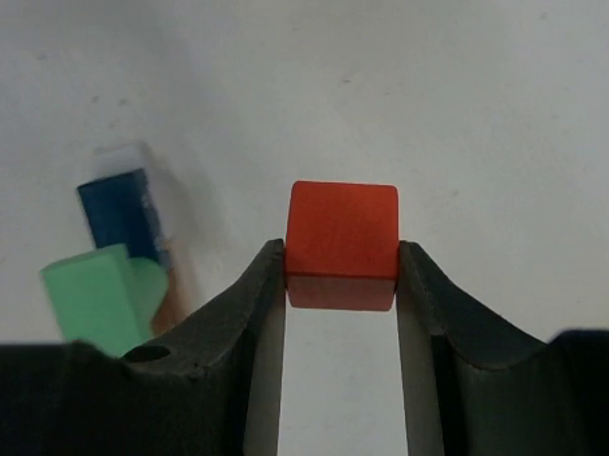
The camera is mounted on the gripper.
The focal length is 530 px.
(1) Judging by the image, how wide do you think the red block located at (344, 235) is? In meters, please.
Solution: It measures about 0.030 meters.
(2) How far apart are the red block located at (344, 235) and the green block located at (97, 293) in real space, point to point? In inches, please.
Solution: My estimate is 4.8 inches.
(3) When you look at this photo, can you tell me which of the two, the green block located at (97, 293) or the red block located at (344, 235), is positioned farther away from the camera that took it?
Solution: The green block sits farther back.
